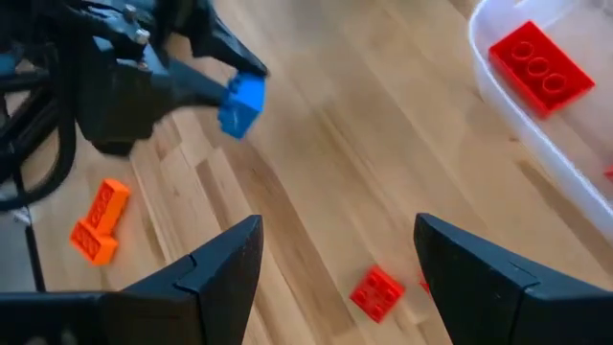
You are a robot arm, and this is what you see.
Is the gap between the camera and the spot at (506, 20) smaller than 38 cm?
Yes.
Along the viewing direction, how far away is the spot at (7, 242)? Report lengths in cm.
Roughly 49 cm.
Which is closer to the camera if you compare the spot at (352, 184) and the spot at (27, 241)?
The spot at (352, 184), I think.
What's the distance to the spot at (561, 27) from the camera position? Report lengths in cm.
Roughly 23 cm.
What's the distance from my viewpoint to the spot at (312, 214)? Report lengths in cm.
The spot at (312, 214) sits about 29 cm away.
What's the camera's distance to the spot at (288, 34)? Report lengths in cm.
Around 33 cm.
Next, the distance between the spot at (7, 242) and the spot at (561, 27). Report lengths in cm.
That's roughly 76 cm.
